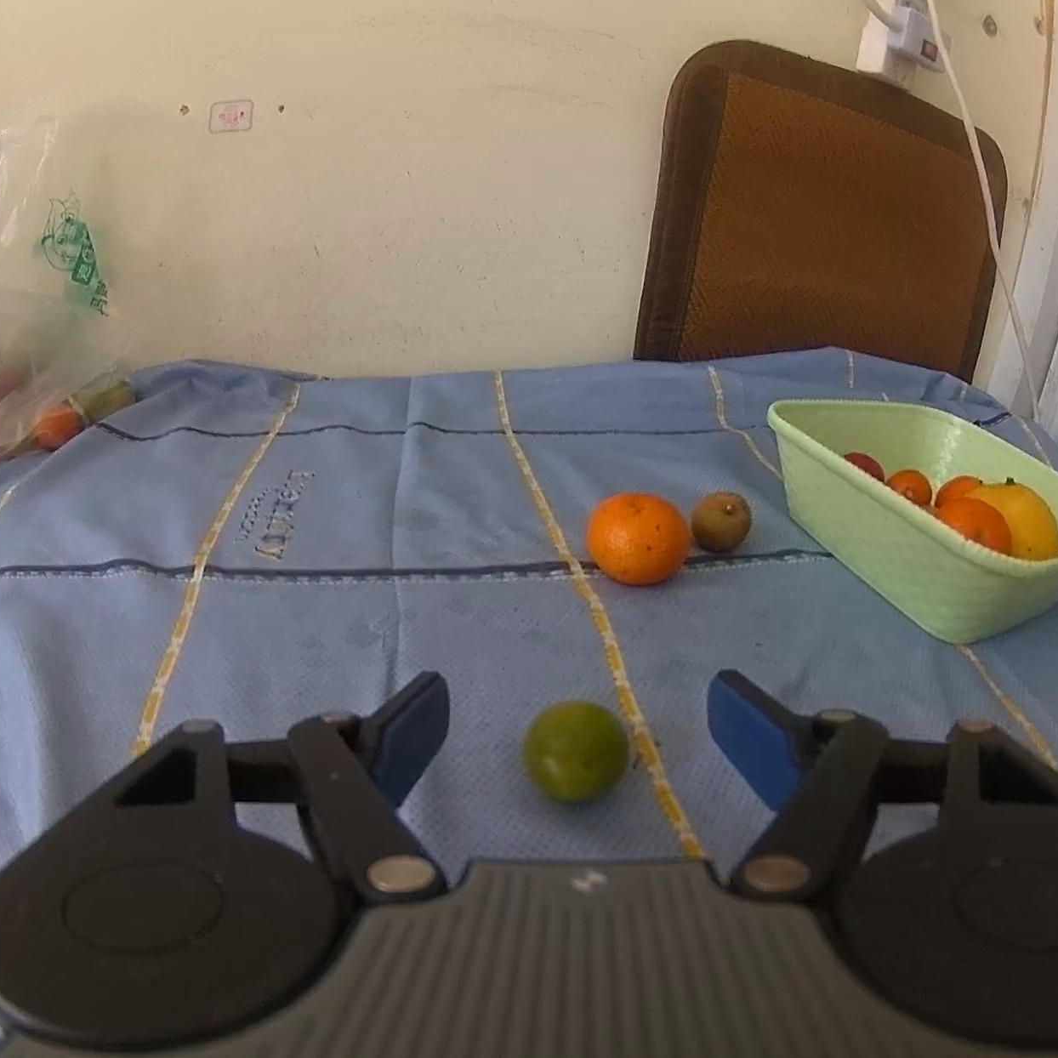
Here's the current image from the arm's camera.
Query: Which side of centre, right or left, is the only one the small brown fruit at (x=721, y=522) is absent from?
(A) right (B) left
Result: B
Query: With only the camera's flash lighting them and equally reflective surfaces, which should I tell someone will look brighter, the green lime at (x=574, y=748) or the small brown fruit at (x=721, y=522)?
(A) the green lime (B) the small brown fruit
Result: A
